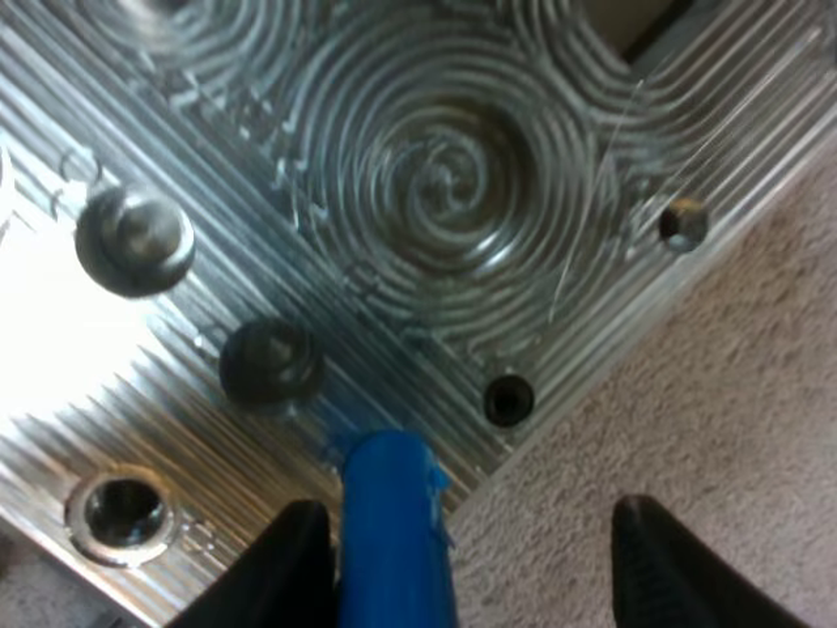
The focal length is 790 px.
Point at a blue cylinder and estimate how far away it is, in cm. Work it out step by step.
Position in the image: (396, 565)
Edges: (343, 529), (444, 529)
Apparent size = 444 − 343 = 101 px
Actual size ≈ 1.6 cm
Distance = focal length × actual size / apparent size = 790 × 1.6 / 101 = 12.5 cm
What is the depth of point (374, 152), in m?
0.138
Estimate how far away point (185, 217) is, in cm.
13.3
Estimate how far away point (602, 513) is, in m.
0.230
